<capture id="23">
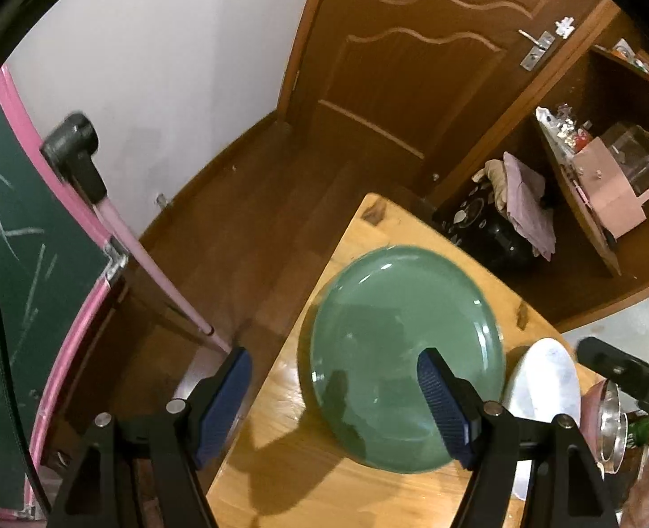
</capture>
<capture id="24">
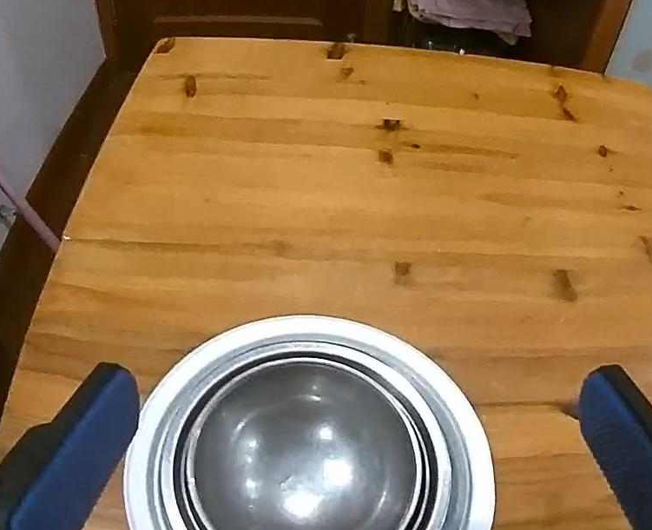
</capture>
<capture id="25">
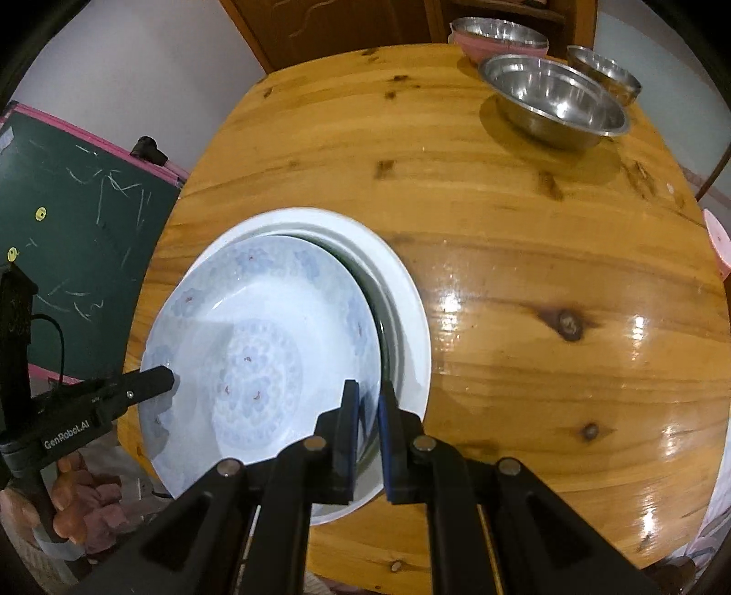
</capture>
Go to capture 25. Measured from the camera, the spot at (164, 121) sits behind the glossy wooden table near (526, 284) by 17.6 in.
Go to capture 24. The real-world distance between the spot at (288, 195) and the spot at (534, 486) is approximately 12.2 in.
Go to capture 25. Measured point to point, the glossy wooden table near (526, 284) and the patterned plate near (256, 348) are 6.9 in apart.
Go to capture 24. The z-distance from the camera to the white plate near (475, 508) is 11.6 in.
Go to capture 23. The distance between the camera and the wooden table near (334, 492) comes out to 5.5 in.
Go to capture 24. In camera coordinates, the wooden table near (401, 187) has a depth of 18.8 in.
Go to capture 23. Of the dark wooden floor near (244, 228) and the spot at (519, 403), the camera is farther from the dark wooden floor near (244, 228).
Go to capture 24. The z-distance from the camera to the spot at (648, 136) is 21.3 in.
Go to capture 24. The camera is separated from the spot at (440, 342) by 15.2 in.
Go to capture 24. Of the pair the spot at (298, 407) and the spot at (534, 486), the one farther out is the spot at (534, 486).
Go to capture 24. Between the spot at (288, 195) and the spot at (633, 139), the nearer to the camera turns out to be the spot at (288, 195).
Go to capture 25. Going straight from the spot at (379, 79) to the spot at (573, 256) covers 12.3 in.
